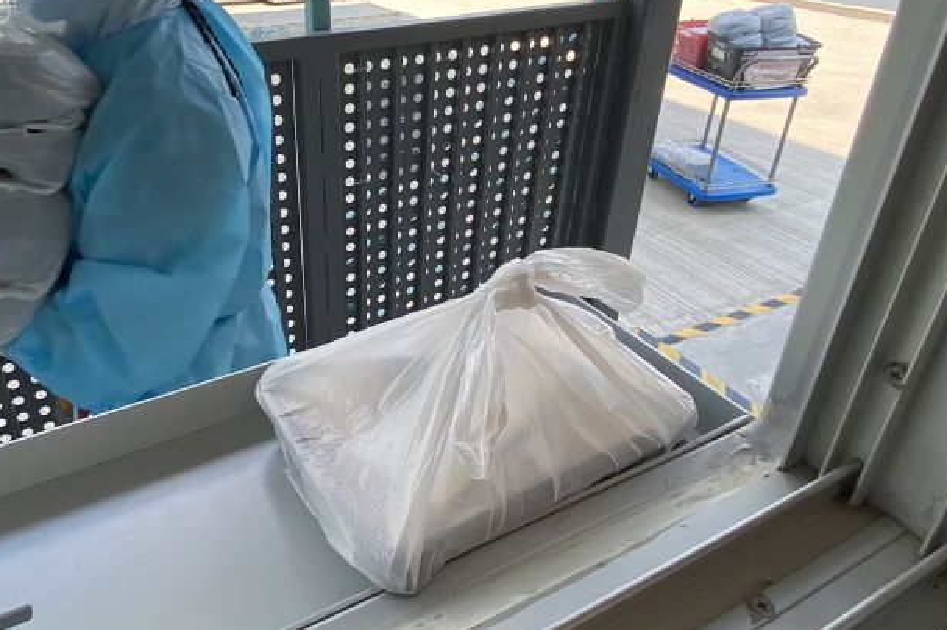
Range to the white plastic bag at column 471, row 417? 21 inches
